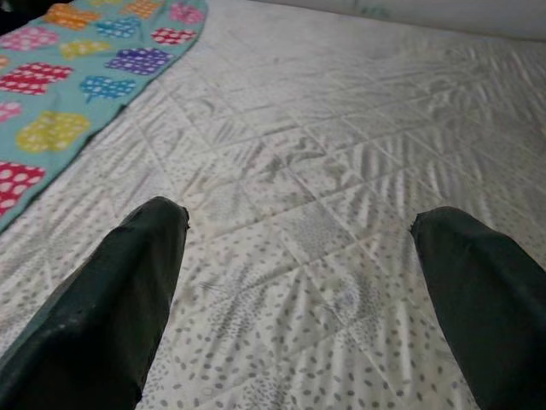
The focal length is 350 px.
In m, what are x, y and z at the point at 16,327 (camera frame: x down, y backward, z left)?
(0.141, -0.394, 0.290)

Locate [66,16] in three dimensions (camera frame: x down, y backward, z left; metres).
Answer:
(-0.542, -1.009, 0.599)

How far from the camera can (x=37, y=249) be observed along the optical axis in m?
0.468

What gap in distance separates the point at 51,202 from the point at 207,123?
0.306 m

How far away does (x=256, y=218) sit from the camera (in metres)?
0.521

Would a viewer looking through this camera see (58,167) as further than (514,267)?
Yes

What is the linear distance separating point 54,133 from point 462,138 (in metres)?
0.792

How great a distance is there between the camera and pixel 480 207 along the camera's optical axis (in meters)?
0.564

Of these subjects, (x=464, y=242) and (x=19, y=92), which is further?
(x=19, y=92)

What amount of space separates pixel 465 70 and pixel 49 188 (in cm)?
99.7

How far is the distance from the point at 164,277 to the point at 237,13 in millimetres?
1227

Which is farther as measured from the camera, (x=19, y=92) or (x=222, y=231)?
(x=19, y=92)

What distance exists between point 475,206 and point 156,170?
20.93 inches

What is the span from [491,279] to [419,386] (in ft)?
1.210

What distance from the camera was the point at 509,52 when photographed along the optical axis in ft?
3.304

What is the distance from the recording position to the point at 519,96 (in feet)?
2.733

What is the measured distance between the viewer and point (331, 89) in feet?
2.648

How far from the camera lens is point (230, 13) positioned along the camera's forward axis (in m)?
1.125

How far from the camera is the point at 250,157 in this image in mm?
618

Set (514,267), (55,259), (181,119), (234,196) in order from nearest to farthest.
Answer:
(514,267), (55,259), (234,196), (181,119)

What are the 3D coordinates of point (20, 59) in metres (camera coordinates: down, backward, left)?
(-0.345, -0.835, 0.608)

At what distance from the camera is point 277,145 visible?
0.648m

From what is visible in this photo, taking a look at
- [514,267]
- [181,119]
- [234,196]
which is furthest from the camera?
[181,119]
